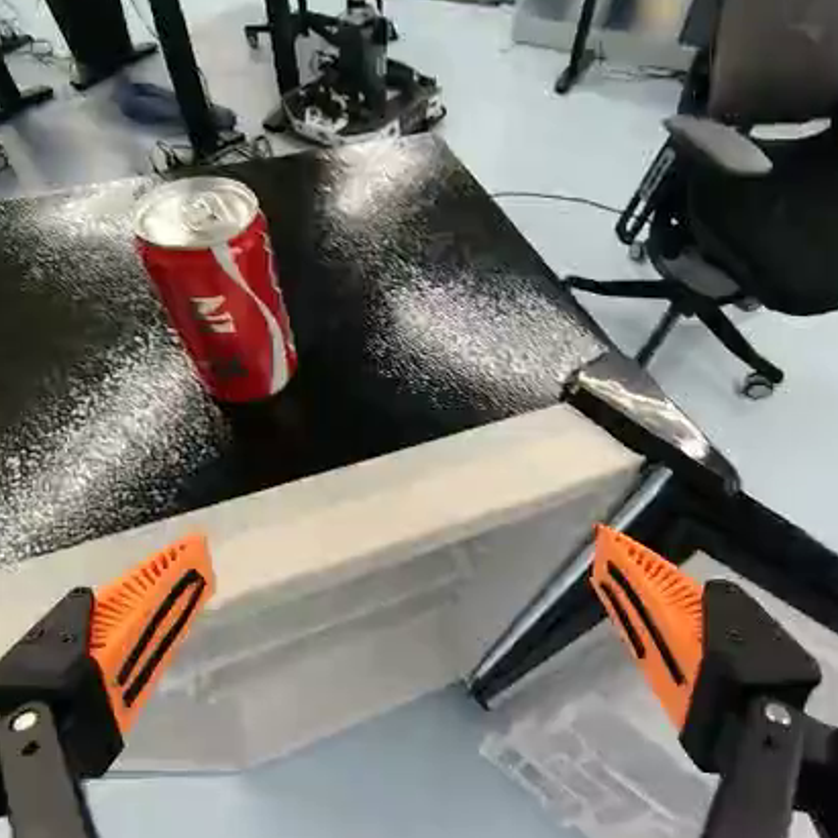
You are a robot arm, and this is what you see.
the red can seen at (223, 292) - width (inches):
2
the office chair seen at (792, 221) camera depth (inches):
41
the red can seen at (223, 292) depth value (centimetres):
23
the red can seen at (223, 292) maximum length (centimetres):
12
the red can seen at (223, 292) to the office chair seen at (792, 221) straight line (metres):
1.29
